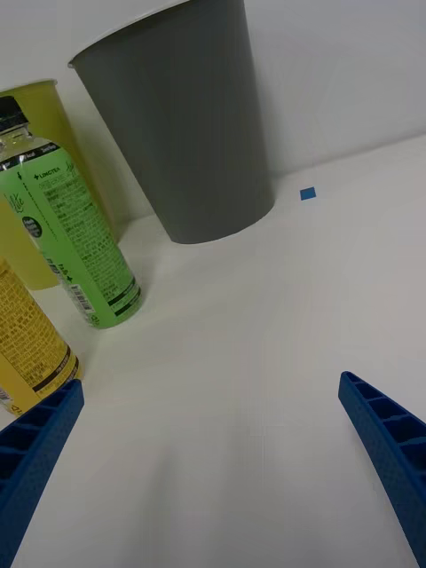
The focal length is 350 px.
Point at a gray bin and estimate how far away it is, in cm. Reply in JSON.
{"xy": [178, 132], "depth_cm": 36.0}
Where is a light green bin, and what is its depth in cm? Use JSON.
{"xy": [43, 106], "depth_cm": 40.7}
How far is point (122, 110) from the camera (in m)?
0.355
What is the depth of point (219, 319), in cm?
29.3
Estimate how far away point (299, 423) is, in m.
0.191
